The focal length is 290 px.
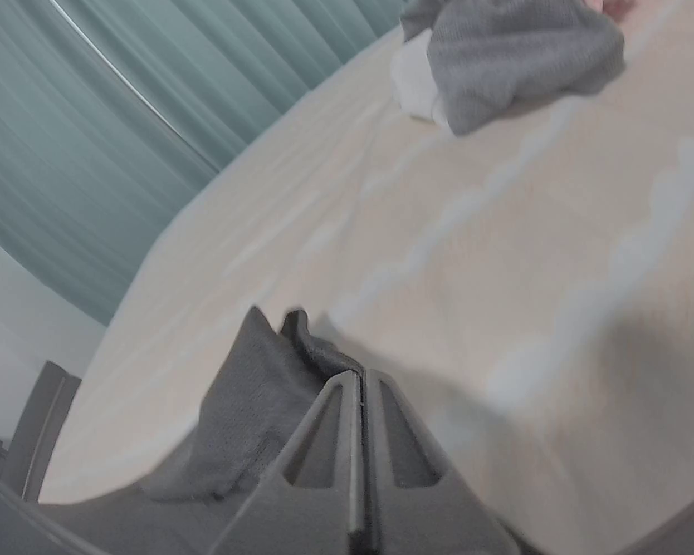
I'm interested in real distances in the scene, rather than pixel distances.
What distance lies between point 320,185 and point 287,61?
113.0cm

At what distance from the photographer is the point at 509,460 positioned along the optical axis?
0.072 metres

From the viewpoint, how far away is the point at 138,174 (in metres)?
1.228

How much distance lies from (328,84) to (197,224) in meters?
0.525

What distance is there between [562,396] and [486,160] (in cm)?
12.4

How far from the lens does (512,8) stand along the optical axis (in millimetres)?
111

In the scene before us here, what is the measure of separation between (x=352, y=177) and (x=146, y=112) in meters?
1.402

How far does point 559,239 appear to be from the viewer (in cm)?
9.4

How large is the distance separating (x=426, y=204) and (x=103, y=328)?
2579 millimetres

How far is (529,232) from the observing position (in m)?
0.104

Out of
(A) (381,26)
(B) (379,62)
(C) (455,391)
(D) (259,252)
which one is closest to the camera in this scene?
(C) (455,391)

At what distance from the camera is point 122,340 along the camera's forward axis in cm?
47.8

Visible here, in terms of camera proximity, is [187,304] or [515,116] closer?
[515,116]

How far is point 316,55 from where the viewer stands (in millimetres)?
1002

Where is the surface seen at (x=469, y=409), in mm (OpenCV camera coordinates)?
(39, 44, 87)

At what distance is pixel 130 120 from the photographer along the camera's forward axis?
40.98 inches

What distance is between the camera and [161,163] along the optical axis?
47.65 inches

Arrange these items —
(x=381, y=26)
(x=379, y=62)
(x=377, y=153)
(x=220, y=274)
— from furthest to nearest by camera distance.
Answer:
(x=381, y=26) > (x=379, y=62) > (x=220, y=274) > (x=377, y=153)

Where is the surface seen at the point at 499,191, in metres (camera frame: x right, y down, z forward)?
(0.074, -0.040, 0.125)

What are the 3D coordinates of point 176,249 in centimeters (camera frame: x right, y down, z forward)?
(-39.5, -5.4, 61.2)

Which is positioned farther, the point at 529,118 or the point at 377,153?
the point at 377,153

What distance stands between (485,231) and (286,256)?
0.152 m

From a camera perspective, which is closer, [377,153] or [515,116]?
[515,116]
